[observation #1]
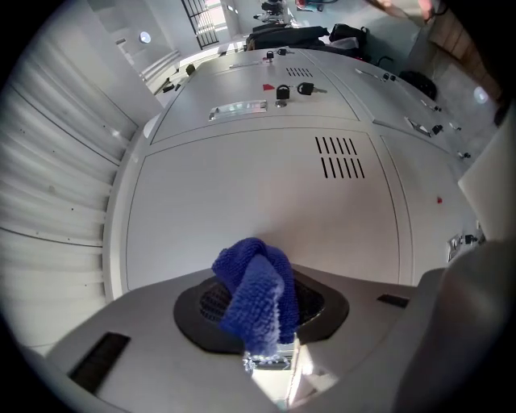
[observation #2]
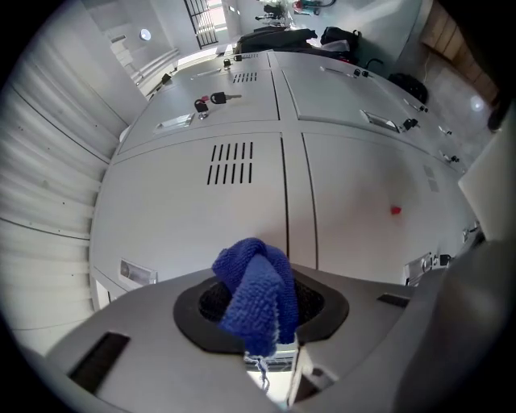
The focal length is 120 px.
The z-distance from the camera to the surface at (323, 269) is 111 millimetres.
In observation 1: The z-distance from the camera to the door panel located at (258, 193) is 137 millimetres.
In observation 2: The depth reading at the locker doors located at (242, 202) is 139 millimetres.
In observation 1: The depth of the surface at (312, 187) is 131 millimetres.
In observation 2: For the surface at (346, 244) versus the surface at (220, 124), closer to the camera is the surface at (346, 244).
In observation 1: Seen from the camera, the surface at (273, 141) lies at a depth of 154 millimetres.
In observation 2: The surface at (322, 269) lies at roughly 111 millimetres from the camera.
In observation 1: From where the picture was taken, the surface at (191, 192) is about 149 millimetres away.
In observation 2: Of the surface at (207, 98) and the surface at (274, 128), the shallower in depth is the surface at (274, 128).
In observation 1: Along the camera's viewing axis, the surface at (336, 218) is 119 millimetres out.
